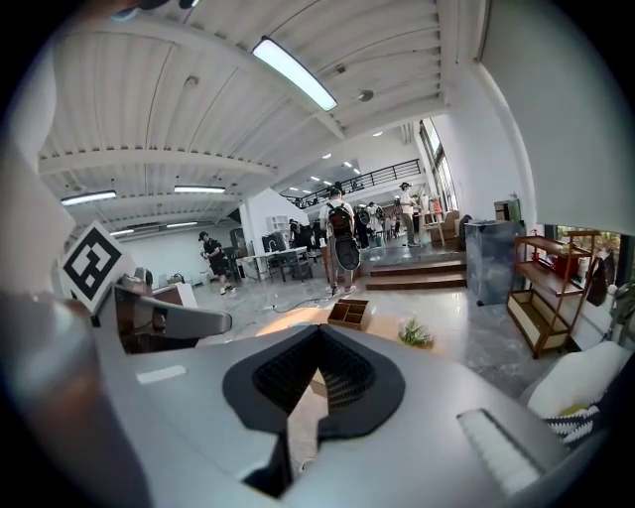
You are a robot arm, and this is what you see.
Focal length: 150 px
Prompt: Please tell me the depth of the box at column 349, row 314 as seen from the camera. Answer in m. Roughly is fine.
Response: around 0.7m

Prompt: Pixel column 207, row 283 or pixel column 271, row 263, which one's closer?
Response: pixel column 271, row 263

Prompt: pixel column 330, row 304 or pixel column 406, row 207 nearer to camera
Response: pixel column 330, row 304

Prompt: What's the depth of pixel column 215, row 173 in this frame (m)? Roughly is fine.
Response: around 2.8m

